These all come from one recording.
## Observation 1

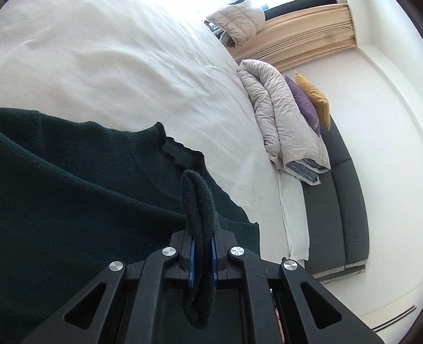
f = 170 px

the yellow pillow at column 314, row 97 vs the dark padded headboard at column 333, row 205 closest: the yellow pillow
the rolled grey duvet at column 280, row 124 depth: 84.4 cm
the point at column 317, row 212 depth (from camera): 110.3 cm
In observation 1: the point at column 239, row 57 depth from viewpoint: 170.5 cm
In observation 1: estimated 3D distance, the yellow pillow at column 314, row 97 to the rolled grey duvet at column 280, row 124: 39.0 cm
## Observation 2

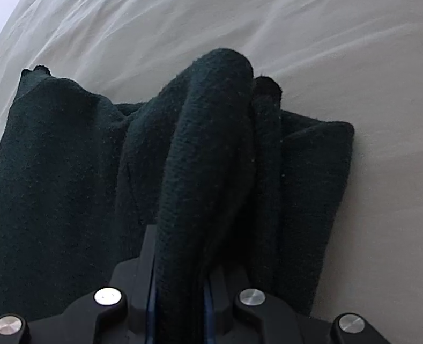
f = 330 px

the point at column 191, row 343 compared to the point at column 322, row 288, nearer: the point at column 191, row 343
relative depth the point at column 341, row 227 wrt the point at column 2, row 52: -42.2 cm
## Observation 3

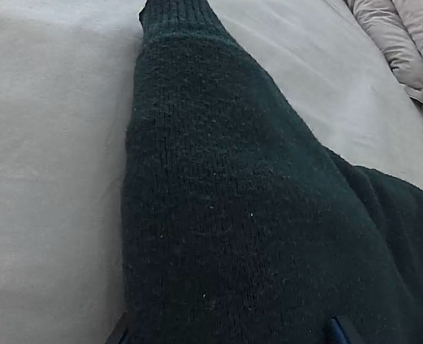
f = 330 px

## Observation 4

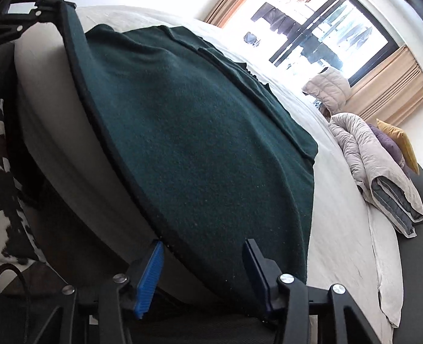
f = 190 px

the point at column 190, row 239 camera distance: 10.2 cm
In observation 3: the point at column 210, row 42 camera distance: 13.4 cm
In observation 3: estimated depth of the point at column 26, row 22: 11.9 cm
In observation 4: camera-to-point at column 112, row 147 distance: 10.3 cm
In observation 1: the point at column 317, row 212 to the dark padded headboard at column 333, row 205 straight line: 14.1 cm
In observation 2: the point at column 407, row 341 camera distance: 8.6 cm
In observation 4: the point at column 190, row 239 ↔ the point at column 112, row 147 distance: 7.4 cm
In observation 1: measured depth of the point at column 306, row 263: 101.8 cm
